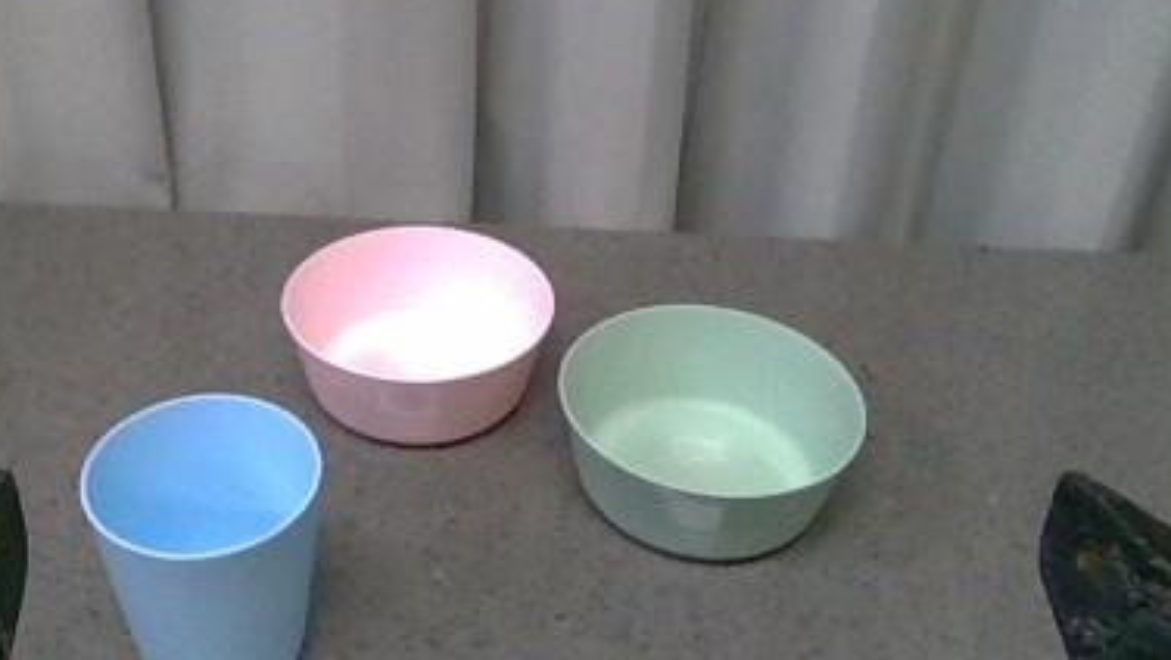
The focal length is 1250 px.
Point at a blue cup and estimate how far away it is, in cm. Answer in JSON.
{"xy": [200, 490], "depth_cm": 43.3}
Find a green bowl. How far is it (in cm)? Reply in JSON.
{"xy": [720, 428], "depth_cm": 53.4}
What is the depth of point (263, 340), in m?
0.60
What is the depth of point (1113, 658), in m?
0.09
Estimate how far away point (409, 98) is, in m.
0.67
